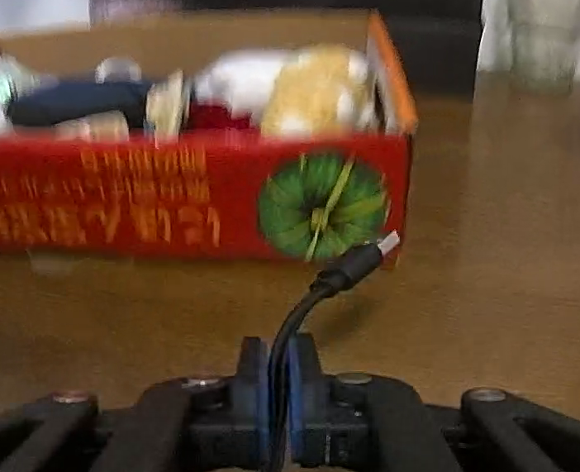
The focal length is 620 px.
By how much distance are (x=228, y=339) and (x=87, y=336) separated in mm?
61

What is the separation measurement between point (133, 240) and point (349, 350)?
11.4 centimetres

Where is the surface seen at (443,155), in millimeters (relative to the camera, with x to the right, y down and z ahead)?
(102, -53, 398)

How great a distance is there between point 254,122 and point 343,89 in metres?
0.06

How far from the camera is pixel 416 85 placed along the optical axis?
49.7 centimetres

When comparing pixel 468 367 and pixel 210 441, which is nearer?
pixel 210 441

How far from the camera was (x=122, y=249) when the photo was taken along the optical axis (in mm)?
288

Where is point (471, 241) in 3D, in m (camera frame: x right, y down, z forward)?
(0.094, 0.004, 0.309)

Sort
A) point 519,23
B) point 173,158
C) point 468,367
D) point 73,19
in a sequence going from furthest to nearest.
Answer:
1. point 73,19
2. point 519,23
3. point 173,158
4. point 468,367

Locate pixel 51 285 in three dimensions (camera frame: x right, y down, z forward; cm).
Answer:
(-11.4, 2.5, 27.9)

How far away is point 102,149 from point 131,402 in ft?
0.35

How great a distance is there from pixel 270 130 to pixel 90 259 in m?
0.12

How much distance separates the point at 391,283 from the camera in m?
0.28

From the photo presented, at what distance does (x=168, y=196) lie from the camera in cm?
26.7

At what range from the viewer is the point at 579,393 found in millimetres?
215

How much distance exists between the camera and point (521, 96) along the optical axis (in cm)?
50.1

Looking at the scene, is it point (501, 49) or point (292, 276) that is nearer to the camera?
point (292, 276)

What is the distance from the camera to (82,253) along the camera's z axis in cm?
30.1

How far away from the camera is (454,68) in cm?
48.0

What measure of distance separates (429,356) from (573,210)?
0.16 meters

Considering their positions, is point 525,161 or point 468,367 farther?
point 525,161

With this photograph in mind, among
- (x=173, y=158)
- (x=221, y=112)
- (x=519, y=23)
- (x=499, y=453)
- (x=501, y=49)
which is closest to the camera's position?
(x=499, y=453)

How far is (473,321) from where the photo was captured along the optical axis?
256mm
